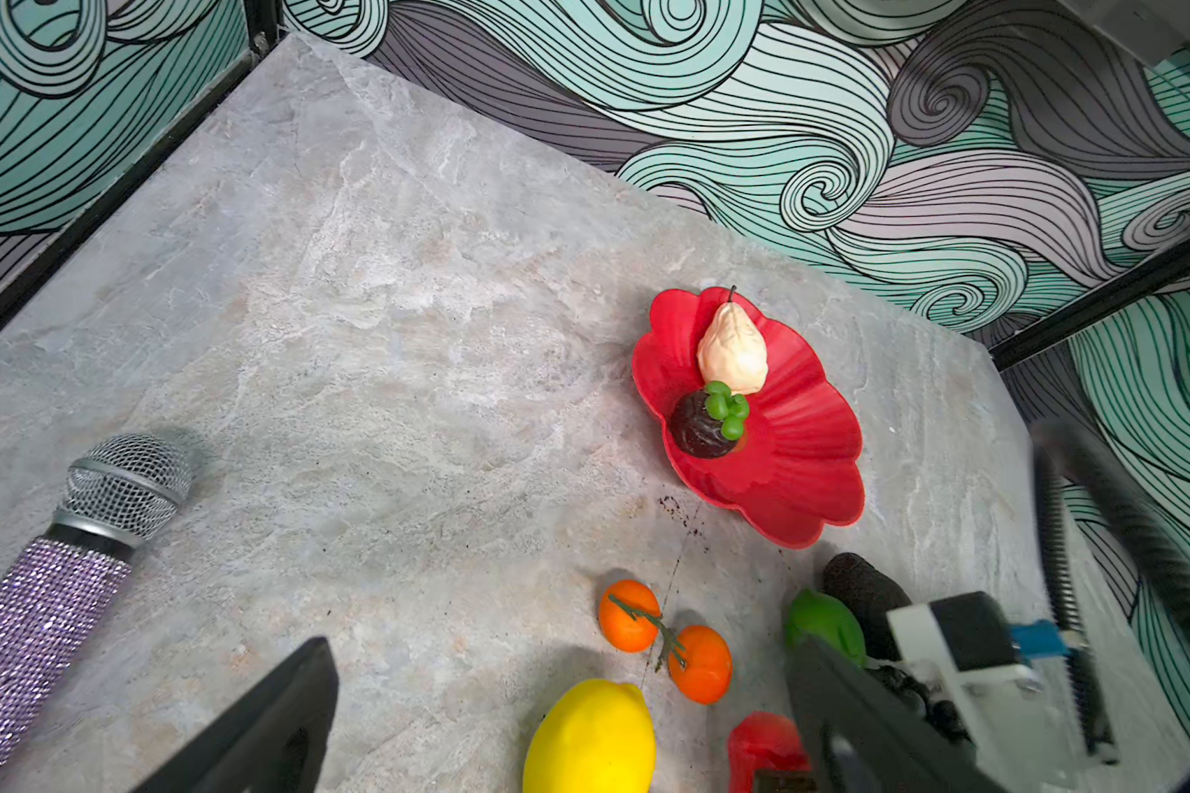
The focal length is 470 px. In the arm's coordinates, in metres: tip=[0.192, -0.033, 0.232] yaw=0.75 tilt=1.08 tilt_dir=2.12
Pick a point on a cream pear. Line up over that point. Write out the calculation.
Cream pear: pixel (734, 346)
Where the gripper would land: (415, 697)
Error right in the picture: about 0.247 m
Error up in the picture: about 0.266 m
Picture right, in the arm's axes = (cos(yaw), sin(yaw)) = (cos(0.75), sin(0.75)) = (0.732, 0.682)
Picture up, in the arm's axes = (-sin(yaw), cos(yaw)) = (-0.682, 0.732)
Move = error right * picture right + error up * picture up = 0.247 * (0.732, 0.682) + 0.266 * (-0.682, 0.732) = (-0.001, 0.363) m
Goal = tip + move = (0.192, -0.033) + (-0.001, 0.363) = (0.191, 0.330) m
Distance to move = sqrt((-0.001)^2 + 0.363^2) = 0.363 m
Lined up before moving (within 0.02 m)? 0.363 >= 0.02, so no
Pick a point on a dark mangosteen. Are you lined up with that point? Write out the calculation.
Dark mangosteen: pixel (697, 430)
Where the gripper would land: (415, 697)
Error right in the picture: about 0.202 m
Error up in the picture: about 0.182 m
Picture right, in the arm's axes = (cos(yaw), sin(yaw)) = (cos(0.75), sin(0.75)) = (0.732, 0.682)
Picture up, in the arm's axes = (-sin(yaw), cos(yaw)) = (-0.682, 0.732)
Move = error right * picture right + error up * picture up = 0.202 * (0.732, 0.682) + 0.182 * (-0.682, 0.732) = (0.024, 0.271) m
Goal = tip + move = (0.192, -0.033) + (0.024, 0.271) = (0.216, 0.238) m
Distance to move = sqrt(0.024^2 + 0.271^2) = 0.272 m
Lined up (within 0.02 m)? 0.272 >= 0.02, so no
